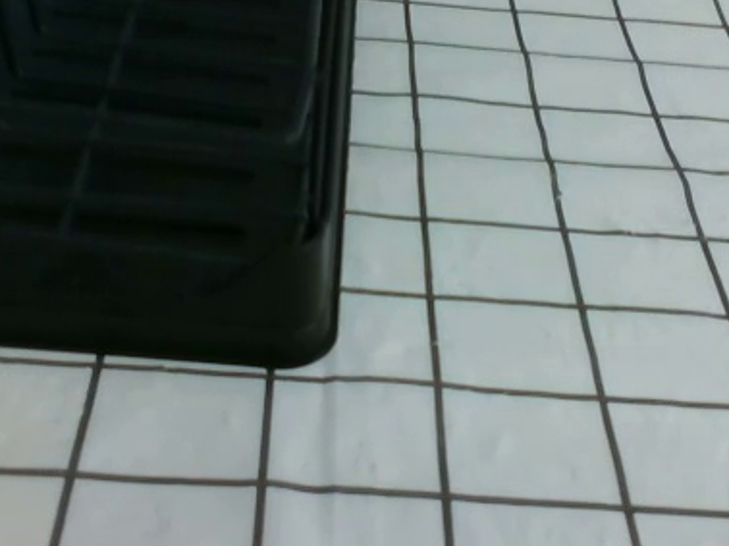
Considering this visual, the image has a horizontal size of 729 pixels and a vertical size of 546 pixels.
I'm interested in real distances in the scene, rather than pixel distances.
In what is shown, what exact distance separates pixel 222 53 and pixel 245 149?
84 millimetres

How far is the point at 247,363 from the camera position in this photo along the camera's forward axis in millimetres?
368

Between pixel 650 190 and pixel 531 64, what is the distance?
3.93 inches

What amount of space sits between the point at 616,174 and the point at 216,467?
21.7cm

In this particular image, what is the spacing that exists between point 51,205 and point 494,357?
0.505 feet

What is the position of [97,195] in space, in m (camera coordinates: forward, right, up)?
(0.387, -0.089, 0.026)

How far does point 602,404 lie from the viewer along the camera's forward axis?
0.375 meters

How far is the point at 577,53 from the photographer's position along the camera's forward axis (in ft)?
1.785

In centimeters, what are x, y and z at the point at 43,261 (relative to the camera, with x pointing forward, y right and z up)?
(35.6, -9.8, 0.4)

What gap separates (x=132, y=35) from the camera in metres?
0.487

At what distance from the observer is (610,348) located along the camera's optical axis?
0.394m

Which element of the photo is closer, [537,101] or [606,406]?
[606,406]

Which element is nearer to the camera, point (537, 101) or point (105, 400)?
point (105, 400)

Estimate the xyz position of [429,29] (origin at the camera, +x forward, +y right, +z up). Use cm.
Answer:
(54.7, 3.0, 11.5)

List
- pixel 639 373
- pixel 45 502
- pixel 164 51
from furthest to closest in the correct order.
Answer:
pixel 164 51 → pixel 639 373 → pixel 45 502

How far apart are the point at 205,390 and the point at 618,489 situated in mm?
128

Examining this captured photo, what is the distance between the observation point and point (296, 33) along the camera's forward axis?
506mm

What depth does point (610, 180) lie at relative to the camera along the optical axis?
1.532ft

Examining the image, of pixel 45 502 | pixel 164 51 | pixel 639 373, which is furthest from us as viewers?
pixel 164 51

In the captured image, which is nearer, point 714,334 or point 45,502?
point 45,502

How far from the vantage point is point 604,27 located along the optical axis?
0.565 m

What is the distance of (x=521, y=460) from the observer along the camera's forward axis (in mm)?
354

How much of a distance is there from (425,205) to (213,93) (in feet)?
0.314
